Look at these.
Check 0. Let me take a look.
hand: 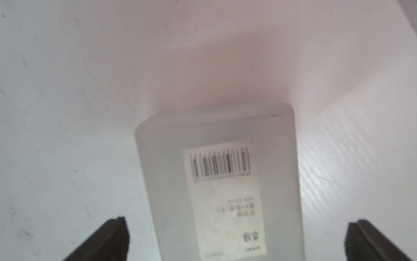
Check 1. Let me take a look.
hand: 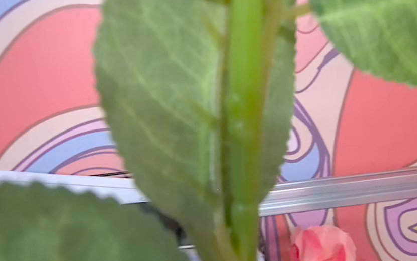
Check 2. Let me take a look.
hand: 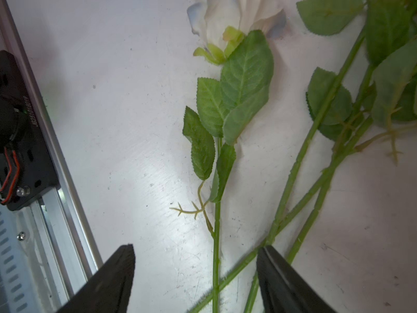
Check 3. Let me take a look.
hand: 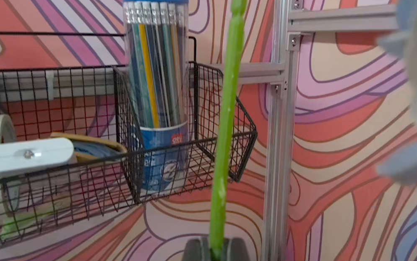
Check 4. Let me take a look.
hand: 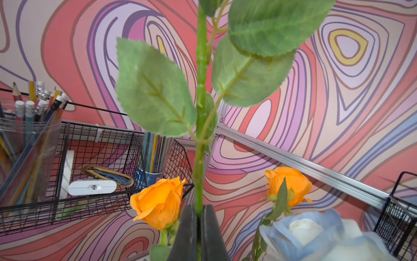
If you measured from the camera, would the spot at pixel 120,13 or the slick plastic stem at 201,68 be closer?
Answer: slick plastic stem at 201,68
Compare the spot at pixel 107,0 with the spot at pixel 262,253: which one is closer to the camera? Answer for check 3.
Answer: spot at pixel 107,0
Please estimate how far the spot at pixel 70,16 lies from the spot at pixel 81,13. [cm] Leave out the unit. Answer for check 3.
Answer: 1.4
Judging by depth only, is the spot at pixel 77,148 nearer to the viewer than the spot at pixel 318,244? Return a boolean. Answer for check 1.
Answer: False
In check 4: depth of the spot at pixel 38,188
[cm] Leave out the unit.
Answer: 22.9
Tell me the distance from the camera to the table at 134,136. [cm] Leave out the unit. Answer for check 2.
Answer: 19.3
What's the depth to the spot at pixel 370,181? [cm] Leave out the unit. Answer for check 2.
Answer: 15.6
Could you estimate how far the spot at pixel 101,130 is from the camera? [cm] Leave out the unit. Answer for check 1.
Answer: 45.5
